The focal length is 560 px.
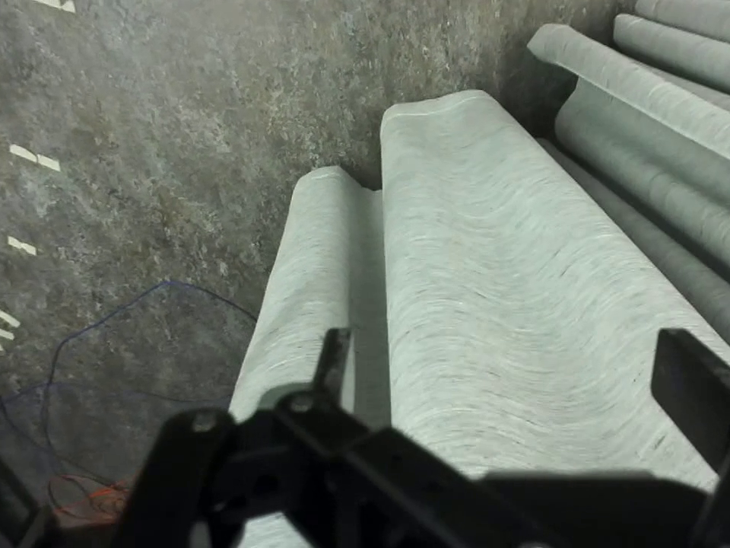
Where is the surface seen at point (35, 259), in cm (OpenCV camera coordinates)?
(-100.2, -4.3, 175.6)

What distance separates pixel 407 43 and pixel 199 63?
532mm

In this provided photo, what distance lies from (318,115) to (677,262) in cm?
105.7

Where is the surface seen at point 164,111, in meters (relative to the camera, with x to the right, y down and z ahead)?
(-0.531, -0.433, 1.516)

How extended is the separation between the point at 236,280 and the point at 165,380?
1.618ft

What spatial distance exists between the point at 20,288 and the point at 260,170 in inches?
34.74

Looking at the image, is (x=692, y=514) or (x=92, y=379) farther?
(x=92, y=379)

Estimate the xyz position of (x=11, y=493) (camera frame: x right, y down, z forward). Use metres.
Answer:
(-1.351, 0.843, 2.214)

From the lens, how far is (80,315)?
6.055ft

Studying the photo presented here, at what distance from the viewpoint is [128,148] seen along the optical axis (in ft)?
5.154

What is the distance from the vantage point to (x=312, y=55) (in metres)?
1.422

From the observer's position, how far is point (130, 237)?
5.583 ft

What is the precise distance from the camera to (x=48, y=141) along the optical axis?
62.03 inches

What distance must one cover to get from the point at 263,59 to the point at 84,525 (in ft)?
6.565

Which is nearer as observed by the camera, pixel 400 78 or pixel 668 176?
pixel 668 176

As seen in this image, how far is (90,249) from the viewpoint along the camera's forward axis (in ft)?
5.673

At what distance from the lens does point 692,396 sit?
0.439ft

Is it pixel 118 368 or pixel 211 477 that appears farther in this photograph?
pixel 118 368

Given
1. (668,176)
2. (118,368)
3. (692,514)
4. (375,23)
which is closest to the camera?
(692,514)

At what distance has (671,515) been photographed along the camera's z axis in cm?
8.5

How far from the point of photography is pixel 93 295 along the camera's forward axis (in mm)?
1805

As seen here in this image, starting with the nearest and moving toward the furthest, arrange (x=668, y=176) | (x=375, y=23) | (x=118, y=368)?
(x=668, y=176) < (x=375, y=23) < (x=118, y=368)

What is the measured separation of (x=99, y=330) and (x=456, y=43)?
1.417 m
